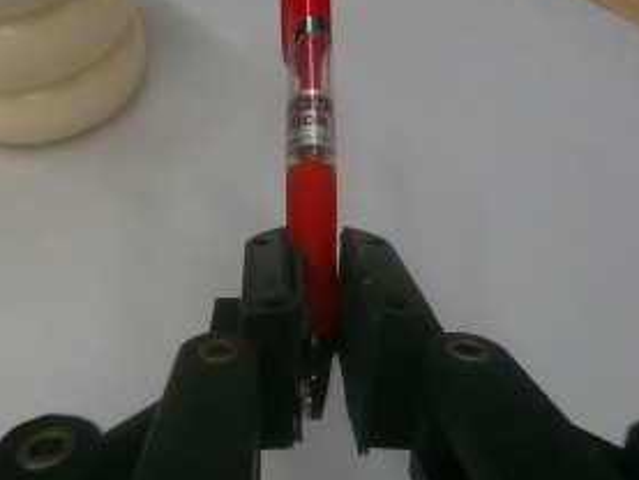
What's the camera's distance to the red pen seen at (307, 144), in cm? 10.4 centimeters
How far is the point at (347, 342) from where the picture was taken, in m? 0.090 meters
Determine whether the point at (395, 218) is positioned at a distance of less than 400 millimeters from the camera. yes
